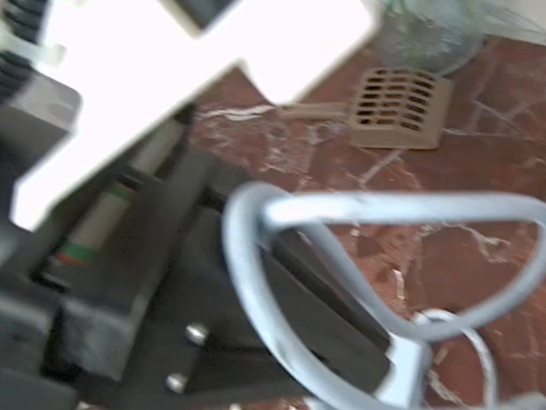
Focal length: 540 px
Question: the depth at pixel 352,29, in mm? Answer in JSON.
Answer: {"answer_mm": 111}

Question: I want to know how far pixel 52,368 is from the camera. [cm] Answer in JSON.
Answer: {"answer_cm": 12.9}

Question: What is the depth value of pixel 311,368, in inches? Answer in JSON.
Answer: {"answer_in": 5.5}

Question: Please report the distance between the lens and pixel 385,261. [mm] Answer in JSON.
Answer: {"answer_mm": 478}

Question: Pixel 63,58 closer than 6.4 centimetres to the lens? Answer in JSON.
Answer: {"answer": false}

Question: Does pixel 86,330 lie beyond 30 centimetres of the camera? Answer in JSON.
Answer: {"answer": false}

